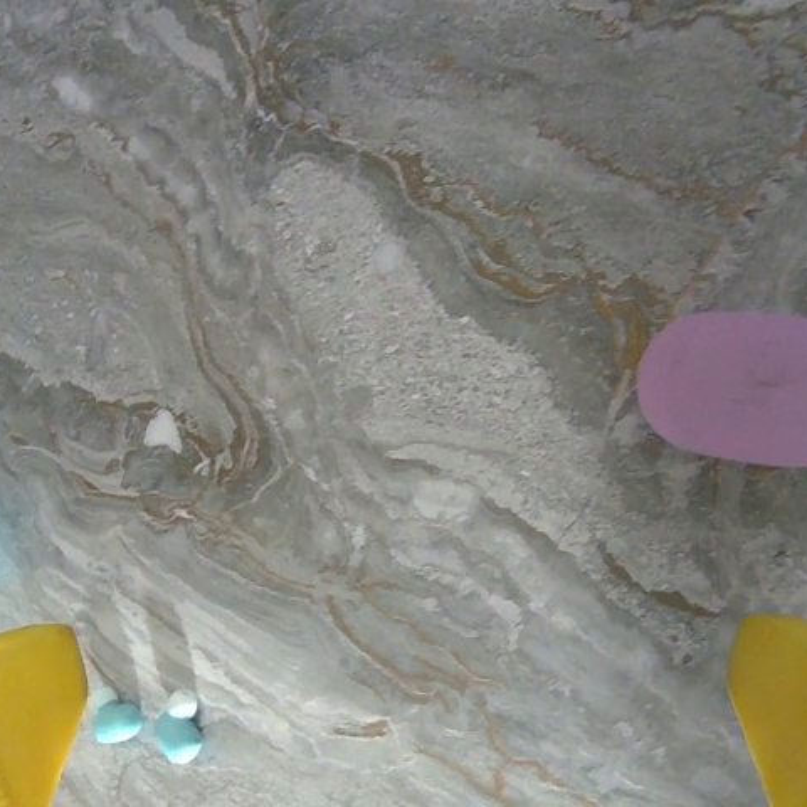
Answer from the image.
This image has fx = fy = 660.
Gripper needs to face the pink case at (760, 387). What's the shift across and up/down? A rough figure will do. 9 centimeters right / 0 centimeters up
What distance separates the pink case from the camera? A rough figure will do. 17 centimeters
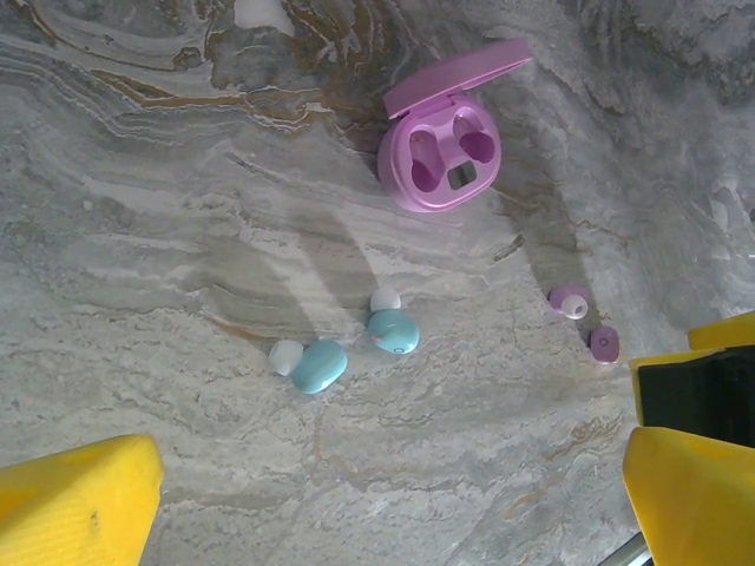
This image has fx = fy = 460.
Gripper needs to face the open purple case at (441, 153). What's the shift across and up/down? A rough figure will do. 2 centimeters right / 4 centimeters up
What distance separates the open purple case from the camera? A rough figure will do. 18 centimeters
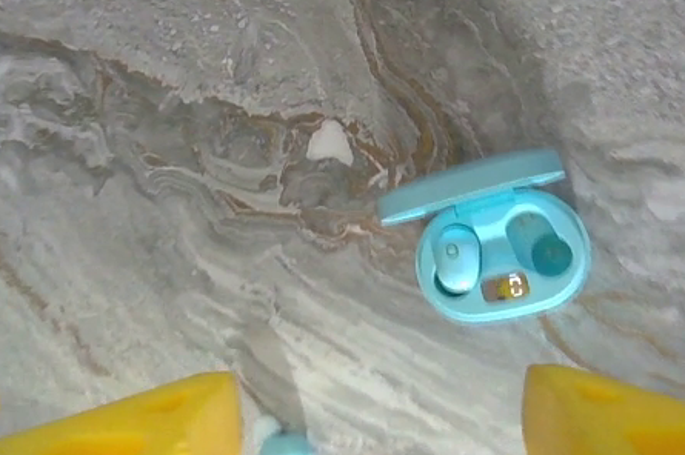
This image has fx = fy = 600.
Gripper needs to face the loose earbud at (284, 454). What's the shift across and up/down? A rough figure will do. 4 centimeters left / 13 centimeters down
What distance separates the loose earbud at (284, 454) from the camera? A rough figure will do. 24 centimeters
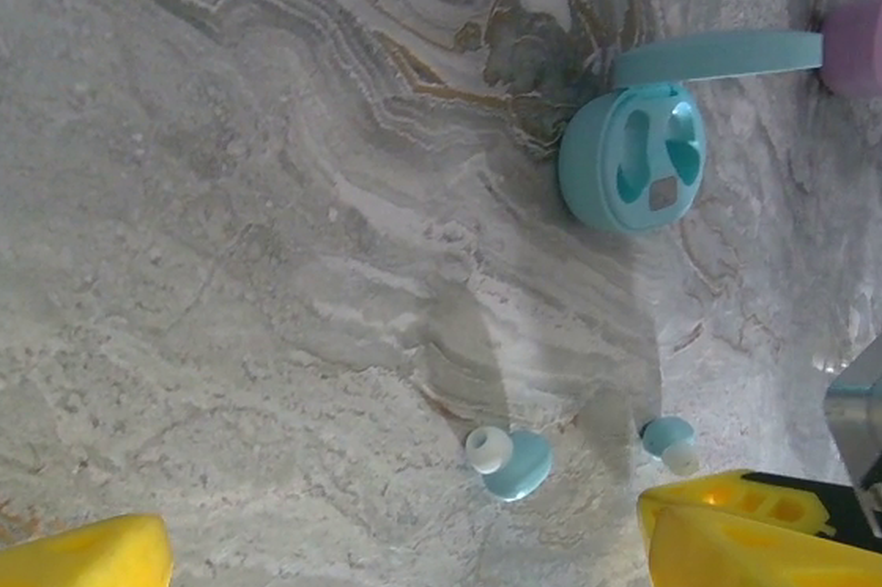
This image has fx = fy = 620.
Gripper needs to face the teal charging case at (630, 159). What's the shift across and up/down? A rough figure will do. 6 centimeters right / 4 centimeters up
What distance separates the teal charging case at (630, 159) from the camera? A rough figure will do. 17 centimeters
